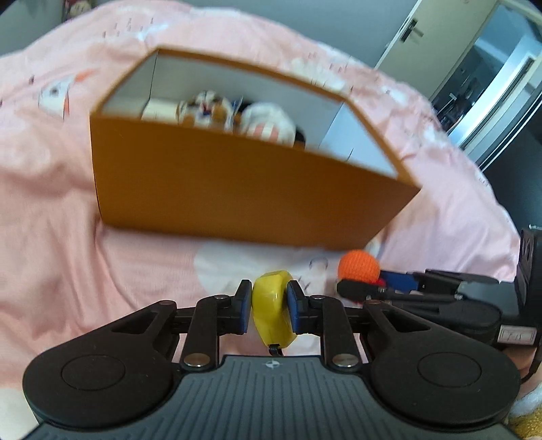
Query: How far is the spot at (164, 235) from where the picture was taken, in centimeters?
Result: About 21.6 cm
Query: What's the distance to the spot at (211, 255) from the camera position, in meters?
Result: About 0.226 m
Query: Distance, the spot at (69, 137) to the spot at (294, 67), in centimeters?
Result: About 52.0 cm
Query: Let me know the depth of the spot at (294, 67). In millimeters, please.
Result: About 523 mm
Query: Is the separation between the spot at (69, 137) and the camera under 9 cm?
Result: No
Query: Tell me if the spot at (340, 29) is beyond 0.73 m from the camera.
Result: Yes
